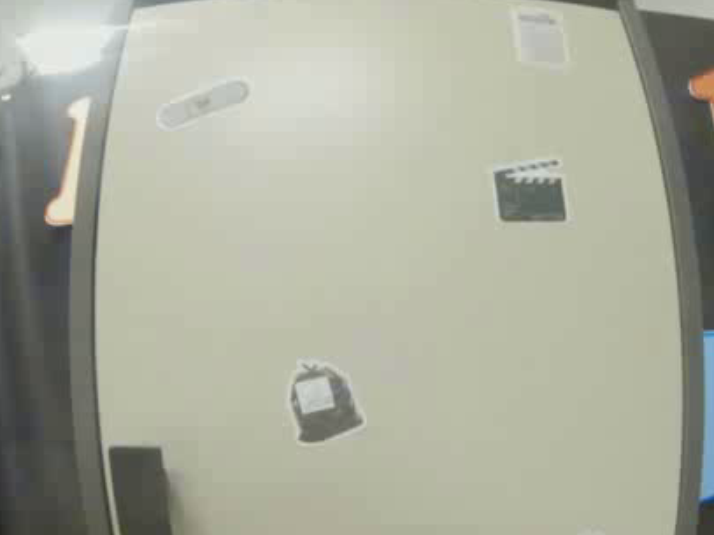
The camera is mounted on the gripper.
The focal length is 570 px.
Prompt: Range to point (x=262, y=339)? Use inches.
Response: 11.4in

Prompt: Camera-to-point (x=492, y=44) range? Use inches.
Response: 13.1in

Prompt: Now find how far point (x=479, y=14) is from point (x=492, y=44). Use inches.
Response: 1.2in

Prompt: How far off is point (x=479, y=14) from whoever took this picture? Use inches.
Response: 13.4in

Prompt: Please estimate how far point (x=379, y=342) lies from point (x=346, y=234). Use inches.
Response: 2.7in

Prompt: Tell me which of point (x=379, y=342) and point (x=23, y=102) sits nearer to the lens.
Response: point (x=379, y=342)

Prompt: quick q: point (x=258, y=13) under 30in from the cam?
Response: yes

Prompt: How distant is point (x=23, y=102) from point (x=262, y=339)? Use inches.
Response: 41.2in

